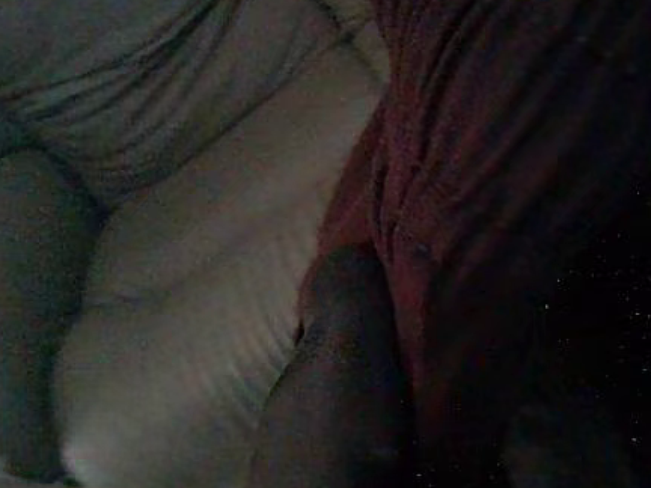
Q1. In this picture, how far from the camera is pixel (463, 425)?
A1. about 6 centimeters

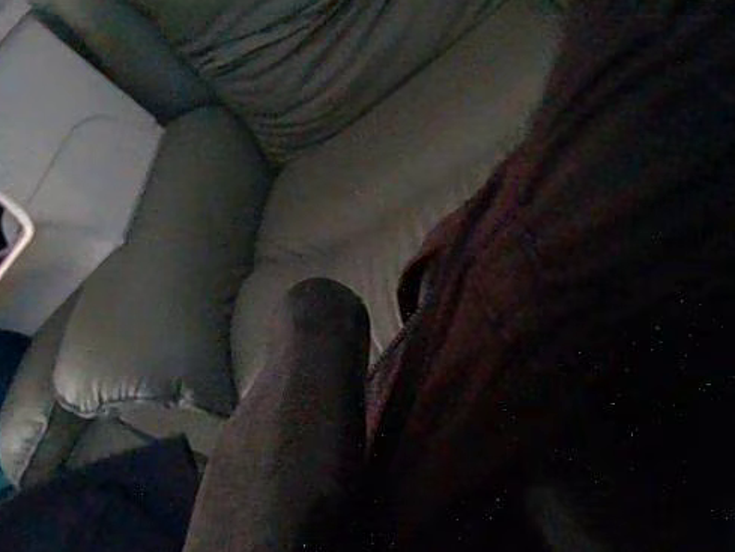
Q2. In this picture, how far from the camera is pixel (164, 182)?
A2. about 92 centimeters

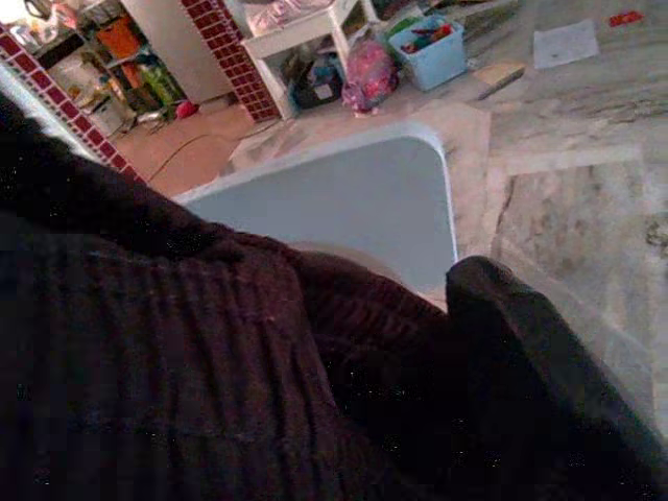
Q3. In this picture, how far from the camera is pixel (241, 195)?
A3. about 41 centimeters

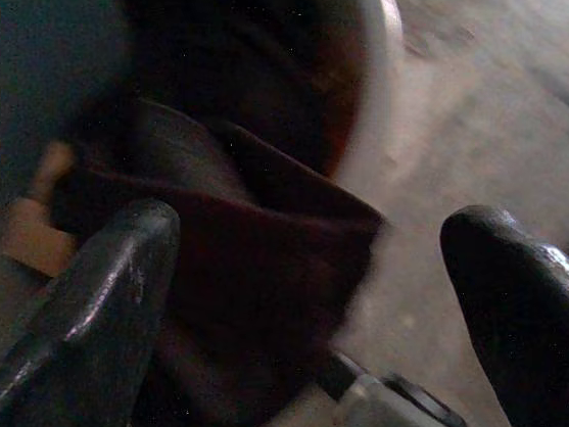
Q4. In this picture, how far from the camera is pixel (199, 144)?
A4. about 19 centimeters

